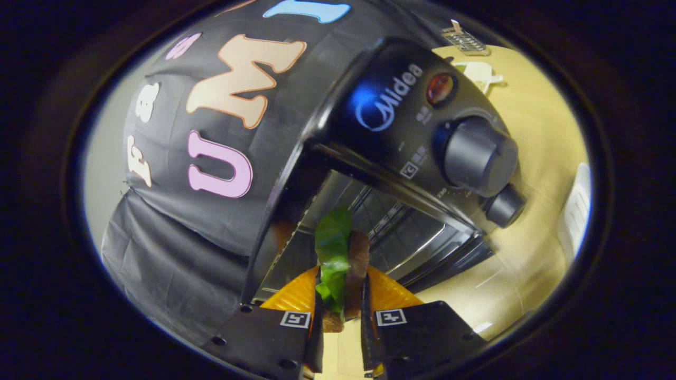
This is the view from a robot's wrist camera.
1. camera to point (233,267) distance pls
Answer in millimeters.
around 630 millimeters
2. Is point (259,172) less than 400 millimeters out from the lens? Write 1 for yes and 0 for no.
0
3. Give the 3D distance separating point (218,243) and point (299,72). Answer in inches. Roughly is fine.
around 35 inches
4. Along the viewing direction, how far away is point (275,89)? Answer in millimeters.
around 381 millimeters
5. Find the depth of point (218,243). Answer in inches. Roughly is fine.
around 27 inches
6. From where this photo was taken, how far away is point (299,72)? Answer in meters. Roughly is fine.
around 0.35 meters
